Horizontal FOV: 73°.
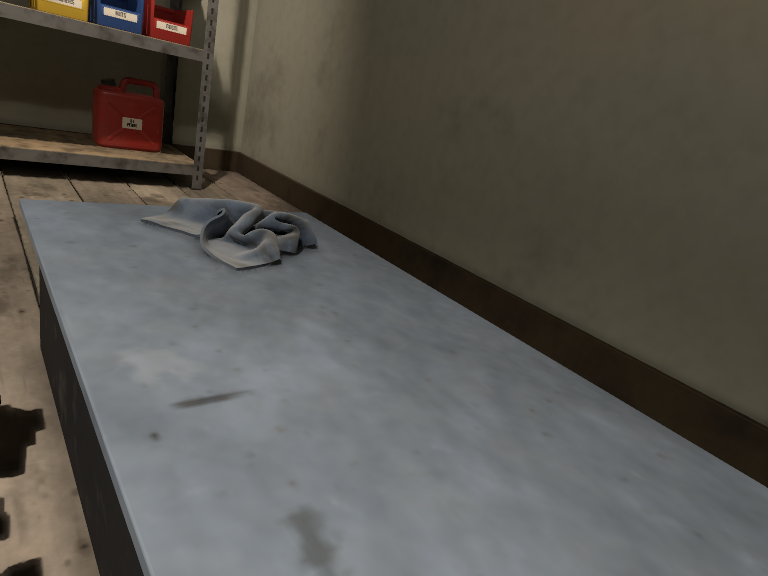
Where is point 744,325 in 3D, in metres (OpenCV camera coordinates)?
(0.661, 0.069, 0.954)

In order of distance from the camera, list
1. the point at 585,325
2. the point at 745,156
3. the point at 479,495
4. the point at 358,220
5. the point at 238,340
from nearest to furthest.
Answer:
the point at 479,495
the point at 238,340
the point at 745,156
the point at 585,325
the point at 358,220

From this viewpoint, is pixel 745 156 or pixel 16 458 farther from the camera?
pixel 745 156

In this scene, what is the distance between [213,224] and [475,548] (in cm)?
58.7

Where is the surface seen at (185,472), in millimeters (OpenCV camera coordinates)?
(-129, 120, 339)

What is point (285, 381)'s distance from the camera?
0.465 meters

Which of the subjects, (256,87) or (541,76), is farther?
(256,87)

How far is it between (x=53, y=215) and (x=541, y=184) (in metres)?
1.019

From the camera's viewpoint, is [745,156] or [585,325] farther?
[585,325]

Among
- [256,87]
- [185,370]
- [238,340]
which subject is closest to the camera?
[185,370]

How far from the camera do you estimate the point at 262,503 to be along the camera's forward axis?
0.328 m

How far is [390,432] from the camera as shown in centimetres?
42.7

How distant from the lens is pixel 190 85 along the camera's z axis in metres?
2.367

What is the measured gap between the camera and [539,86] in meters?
1.264

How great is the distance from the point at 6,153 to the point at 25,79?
1.694 ft

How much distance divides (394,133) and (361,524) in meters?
1.512

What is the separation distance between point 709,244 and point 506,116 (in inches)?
23.17

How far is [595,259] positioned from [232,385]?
3.153 feet

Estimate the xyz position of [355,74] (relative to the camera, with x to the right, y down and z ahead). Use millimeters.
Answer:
(-101, -756, 1841)

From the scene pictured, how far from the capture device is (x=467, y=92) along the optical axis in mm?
1442

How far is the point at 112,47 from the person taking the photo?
2135 mm

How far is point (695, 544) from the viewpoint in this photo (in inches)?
14.91

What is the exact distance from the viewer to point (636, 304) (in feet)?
3.629
